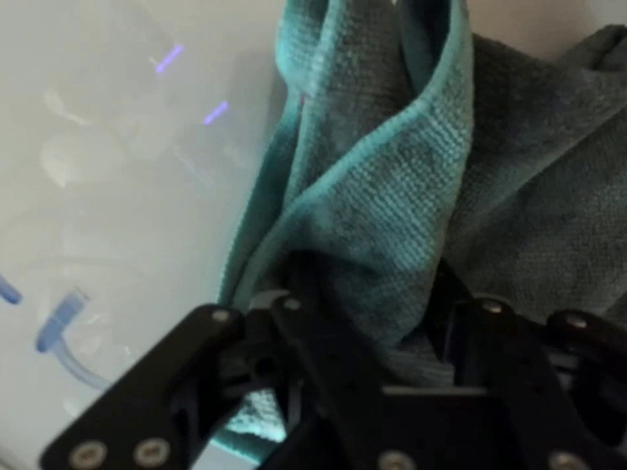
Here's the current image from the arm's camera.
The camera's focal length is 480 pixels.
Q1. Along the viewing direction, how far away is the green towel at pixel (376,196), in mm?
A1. 133 mm

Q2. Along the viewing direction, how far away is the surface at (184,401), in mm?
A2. 94 mm

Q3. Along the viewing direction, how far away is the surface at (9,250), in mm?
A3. 165 mm

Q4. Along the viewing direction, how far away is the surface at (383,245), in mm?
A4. 141 mm

